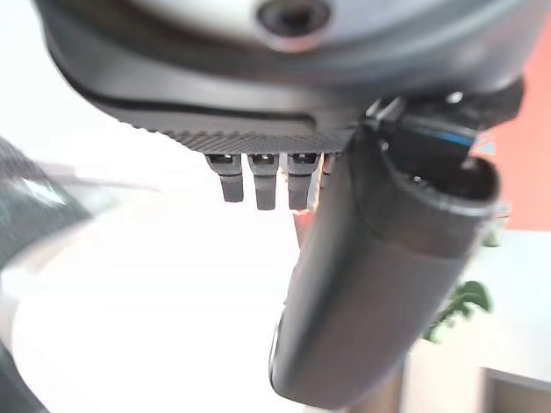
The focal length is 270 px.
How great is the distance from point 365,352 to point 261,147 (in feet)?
0.207

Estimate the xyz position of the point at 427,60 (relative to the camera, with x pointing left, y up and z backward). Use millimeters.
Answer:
(-25, 23, -42)

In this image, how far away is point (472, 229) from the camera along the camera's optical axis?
1.71 inches

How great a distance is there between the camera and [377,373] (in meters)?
0.065

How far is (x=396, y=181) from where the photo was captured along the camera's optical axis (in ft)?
0.149

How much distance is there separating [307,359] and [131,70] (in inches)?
3.13

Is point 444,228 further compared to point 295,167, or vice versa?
point 295,167

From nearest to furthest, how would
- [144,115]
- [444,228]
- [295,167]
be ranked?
1. [444,228]
2. [144,115]
3. [295,167]

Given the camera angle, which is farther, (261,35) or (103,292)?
(103,292)

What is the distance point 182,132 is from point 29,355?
0.150 metres

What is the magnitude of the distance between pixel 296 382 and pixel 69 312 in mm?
149

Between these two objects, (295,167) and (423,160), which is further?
(295,167)

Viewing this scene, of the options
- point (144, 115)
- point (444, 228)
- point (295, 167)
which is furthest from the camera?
point (295, 167)

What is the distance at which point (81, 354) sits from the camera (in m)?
0.161

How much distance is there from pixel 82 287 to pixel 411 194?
19.6 centimetres

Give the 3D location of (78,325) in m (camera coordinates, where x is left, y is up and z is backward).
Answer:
(0.118, -0.072, -0.162)

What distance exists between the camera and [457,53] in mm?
41

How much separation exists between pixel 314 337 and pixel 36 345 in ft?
0.514

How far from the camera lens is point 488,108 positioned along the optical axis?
50mm

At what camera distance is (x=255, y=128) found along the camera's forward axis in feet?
0.221

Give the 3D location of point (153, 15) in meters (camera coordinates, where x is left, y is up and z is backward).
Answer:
(0.020, 0.031, -0.045)

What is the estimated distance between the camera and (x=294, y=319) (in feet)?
0.236

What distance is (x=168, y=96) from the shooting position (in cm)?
5.8
